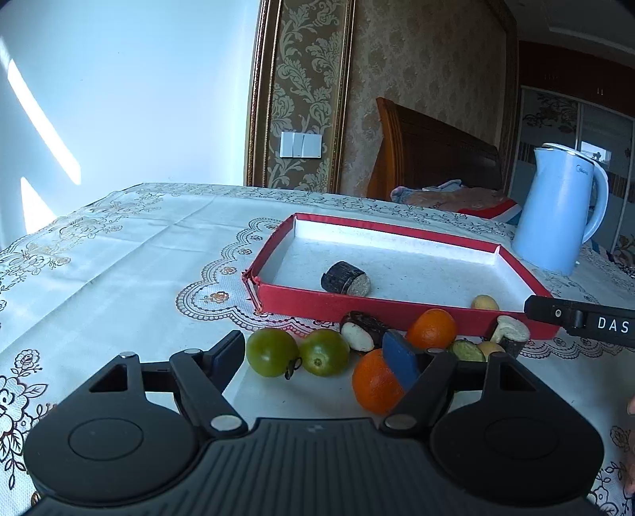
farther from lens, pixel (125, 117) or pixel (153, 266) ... Pixel (125, 117)
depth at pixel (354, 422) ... 0.060 m
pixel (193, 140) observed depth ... 0.811 m
